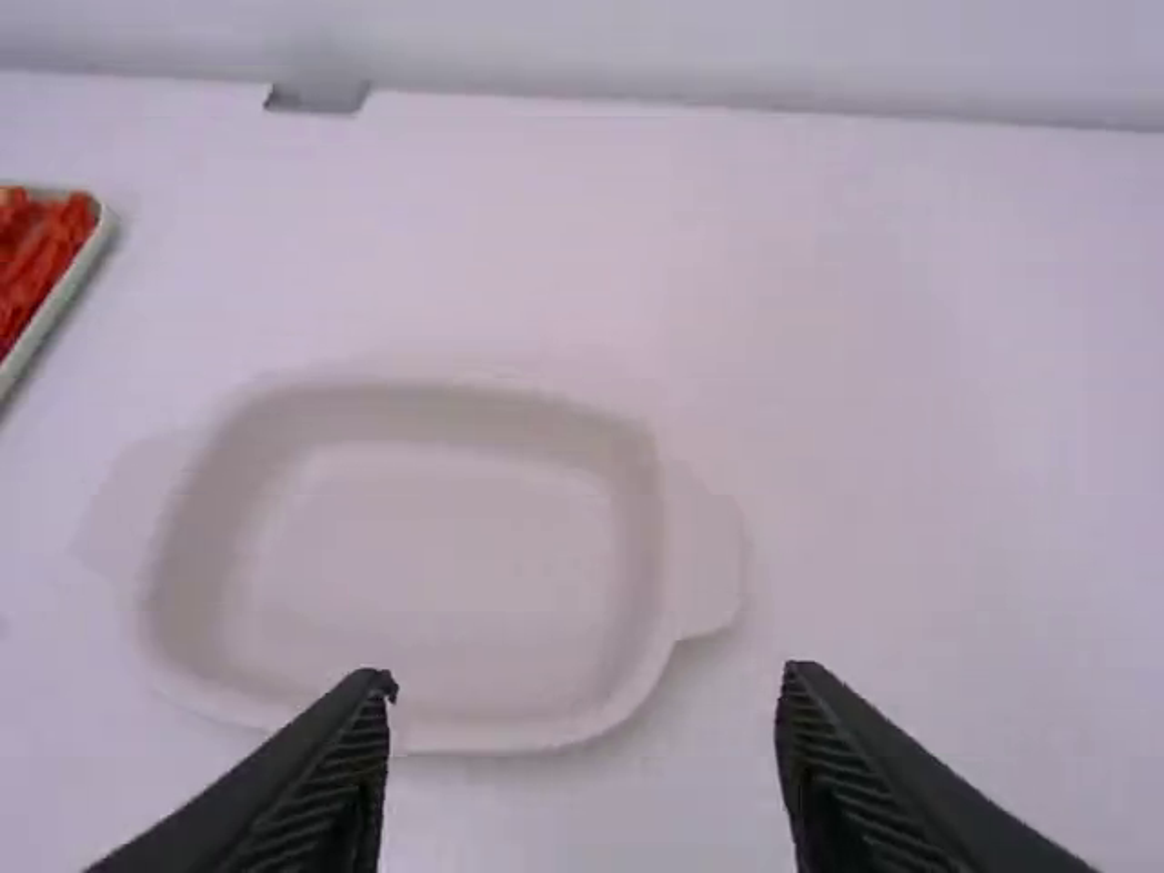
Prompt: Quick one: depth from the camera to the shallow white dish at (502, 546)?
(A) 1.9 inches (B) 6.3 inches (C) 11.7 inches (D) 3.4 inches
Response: C

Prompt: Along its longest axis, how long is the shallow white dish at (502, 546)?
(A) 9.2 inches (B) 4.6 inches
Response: A

